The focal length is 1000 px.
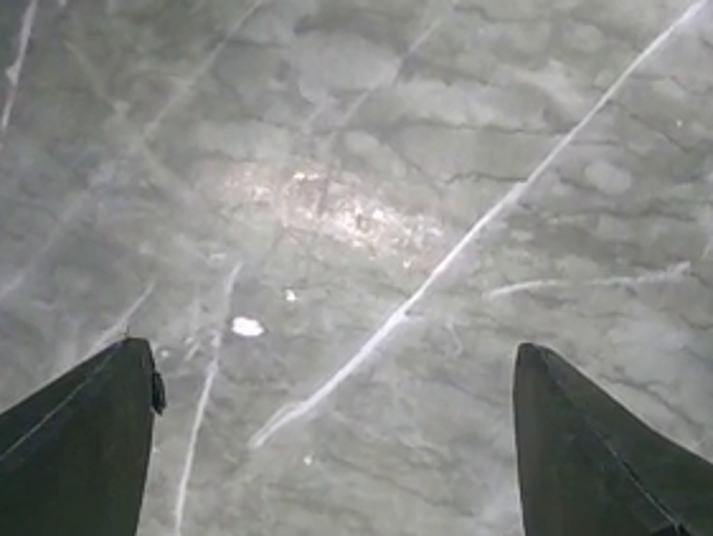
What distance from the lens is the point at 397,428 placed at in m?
0.25

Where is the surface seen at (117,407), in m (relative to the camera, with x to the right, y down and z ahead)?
(-0.030, 0.018, 0.127)

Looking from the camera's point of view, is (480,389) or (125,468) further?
(480,389)

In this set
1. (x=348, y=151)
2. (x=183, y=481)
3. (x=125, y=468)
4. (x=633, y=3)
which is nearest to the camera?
(x=125, y=468)

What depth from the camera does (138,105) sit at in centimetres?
25.6

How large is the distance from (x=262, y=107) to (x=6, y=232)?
0.282ft

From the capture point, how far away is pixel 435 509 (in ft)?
0.83

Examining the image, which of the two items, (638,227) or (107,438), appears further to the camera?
(638,227)

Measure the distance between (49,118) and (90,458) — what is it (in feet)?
0.56

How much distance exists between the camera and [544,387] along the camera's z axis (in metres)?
0.12

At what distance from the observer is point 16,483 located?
9.3 centimetres

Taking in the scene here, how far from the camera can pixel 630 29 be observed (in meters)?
0.21

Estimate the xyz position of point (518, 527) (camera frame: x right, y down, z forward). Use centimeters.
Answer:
(4.0, 6.4, 24.6)

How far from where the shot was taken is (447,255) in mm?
238

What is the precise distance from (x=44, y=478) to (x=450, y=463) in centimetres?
16.0

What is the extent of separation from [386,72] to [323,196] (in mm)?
34

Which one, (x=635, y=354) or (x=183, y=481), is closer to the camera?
(x=635, y=354)

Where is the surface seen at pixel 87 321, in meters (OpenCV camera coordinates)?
(-0.074, 0.015, 0.274)

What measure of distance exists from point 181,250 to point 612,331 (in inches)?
4.35

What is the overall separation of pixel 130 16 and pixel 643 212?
13.5 cm

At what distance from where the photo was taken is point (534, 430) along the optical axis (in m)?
0.13

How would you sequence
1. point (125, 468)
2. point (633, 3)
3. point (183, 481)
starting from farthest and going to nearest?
point (183, 481) → point (633, 3) → point (125, 468)

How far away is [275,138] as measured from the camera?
0.805 ft
